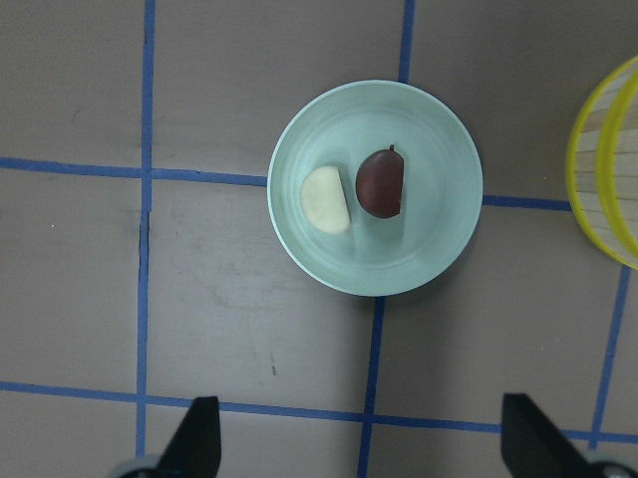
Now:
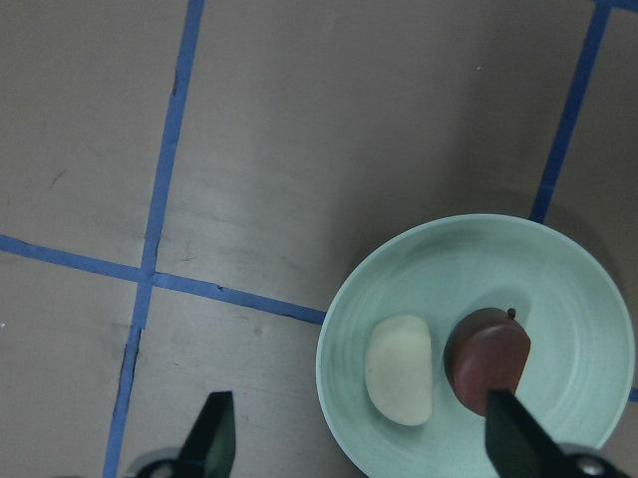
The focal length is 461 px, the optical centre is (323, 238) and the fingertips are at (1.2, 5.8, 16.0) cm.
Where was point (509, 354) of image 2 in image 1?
[391, 169]
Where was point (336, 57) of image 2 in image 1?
out of view
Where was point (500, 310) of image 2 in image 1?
[386, 149]
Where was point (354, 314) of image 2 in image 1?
[291, 173]
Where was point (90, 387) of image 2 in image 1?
[119, 261]
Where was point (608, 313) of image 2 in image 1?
[459, 139]
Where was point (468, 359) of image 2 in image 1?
[365, 180]
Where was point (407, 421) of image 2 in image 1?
[333, 230]
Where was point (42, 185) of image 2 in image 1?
[66, 121]
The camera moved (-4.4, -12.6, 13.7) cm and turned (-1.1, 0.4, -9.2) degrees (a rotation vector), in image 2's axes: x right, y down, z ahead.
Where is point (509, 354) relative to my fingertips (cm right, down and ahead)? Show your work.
In image 1: (391, 169)
Lens distortion: small
Corrected for the turn = (391, 169) rotated by (1.1, -0.4, 9.2) degrees = (399, 172)
Disparity in y = 172 − 354 = -182 px
Pixels from centre = 172 − 238 = -66 px
Depth = (focal length × move down − pixels from centre × move ahead) ÷ disparity = (461 × (-12.6) − (-66) × 13.7) ÷ (-182) = (-5808.6 − (-904.2)) ÷ (-182) = -4904.4 ÷ (-182) = 26.9 cm
Right of the camera = (x − centre x) × depth ÷ focal length = (509 − 323) × 26.9 ÷ 461 = 10.9 cm
Down from the camera = (y − centre y) × depth ÷ focal length = (354 − 238) × 26.9 ÷ 461 = 6.8 cm
Offset = (right, down, depth) − fingertips = (10.9, 6.8, 26.9) − (1.2, 5.8, 16.0) = (9.7, 1.0, 10.9) cm
If I closed now, would that point be between the fingertips? no
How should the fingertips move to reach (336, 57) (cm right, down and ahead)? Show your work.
In image 1: out of view, so can't triangulate
Depth ≈ 28.5 cm
Right of the camera = (x − centre x) × depth ÷ focal length = (336 − 323) × 28.5 ÷ 461 = 0.8 cm
Down from the camera = (y − centre y) × depth ÷ focal length = (57 − 238) × 28.5 ÷ 461 = -11.2 cm
Offset = (right, down, depth) − fingertips = (0.8, -11.2, 28.5) − (1.2, 5.8, 16.0) = (-0.4, -17.0, 12.5) cm
If I closed now, would that point be between the fingertips? no
